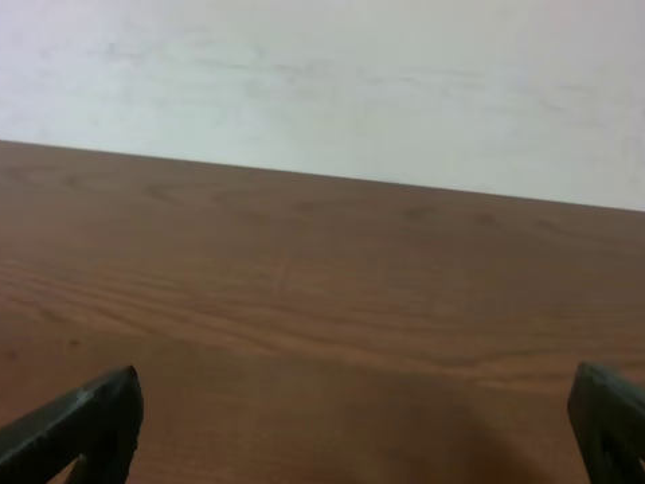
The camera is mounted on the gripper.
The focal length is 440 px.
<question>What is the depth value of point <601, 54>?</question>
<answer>19 inches</answer>
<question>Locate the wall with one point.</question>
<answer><356, 81></answer>
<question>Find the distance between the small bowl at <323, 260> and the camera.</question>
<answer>Not in this picture</answer>
